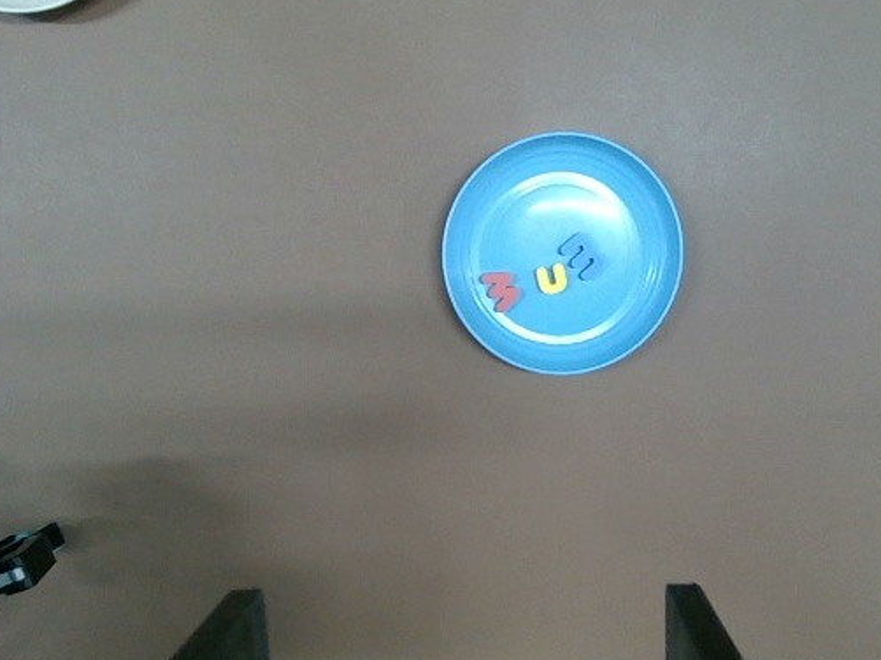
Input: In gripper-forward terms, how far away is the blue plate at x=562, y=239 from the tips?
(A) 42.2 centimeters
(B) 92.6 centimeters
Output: A
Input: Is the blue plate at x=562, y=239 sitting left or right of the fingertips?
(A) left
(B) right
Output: B
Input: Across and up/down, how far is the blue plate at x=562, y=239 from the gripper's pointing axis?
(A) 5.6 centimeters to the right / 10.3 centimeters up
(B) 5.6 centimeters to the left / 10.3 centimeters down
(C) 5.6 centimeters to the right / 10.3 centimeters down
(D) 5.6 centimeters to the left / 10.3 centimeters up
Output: A
